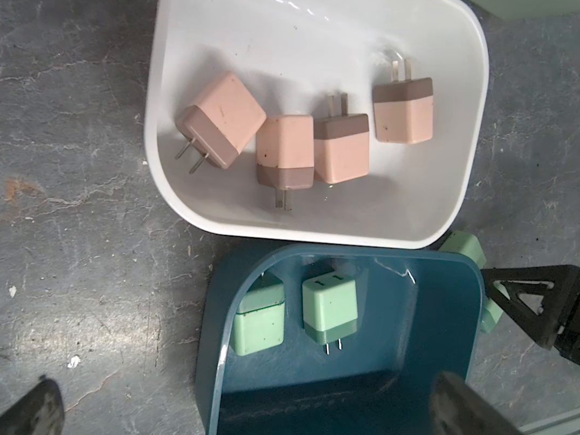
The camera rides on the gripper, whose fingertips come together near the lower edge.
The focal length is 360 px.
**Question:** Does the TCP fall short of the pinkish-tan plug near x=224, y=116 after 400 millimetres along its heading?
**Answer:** No.

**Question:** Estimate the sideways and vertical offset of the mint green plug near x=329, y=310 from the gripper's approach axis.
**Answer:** Right: 72 millimetres and down: 113 millimetres.

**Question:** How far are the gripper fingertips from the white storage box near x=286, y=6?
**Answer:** Roughly 250 millimetres.

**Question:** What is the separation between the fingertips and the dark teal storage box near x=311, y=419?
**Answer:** Roughly 253 millimetres.

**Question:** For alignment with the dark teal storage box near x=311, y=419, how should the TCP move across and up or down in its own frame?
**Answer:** Right: 61 millimetres and down: 203 millimetres.

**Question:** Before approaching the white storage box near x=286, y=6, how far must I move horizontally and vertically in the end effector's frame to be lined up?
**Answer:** Right: 33 millimetres and up: 91 millimetres.

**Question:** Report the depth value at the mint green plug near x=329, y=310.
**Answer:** Roughly 292 millimetres.

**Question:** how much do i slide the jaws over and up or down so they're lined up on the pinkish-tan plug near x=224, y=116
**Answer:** Left: 10 millimetres and up: 32 millimetres.

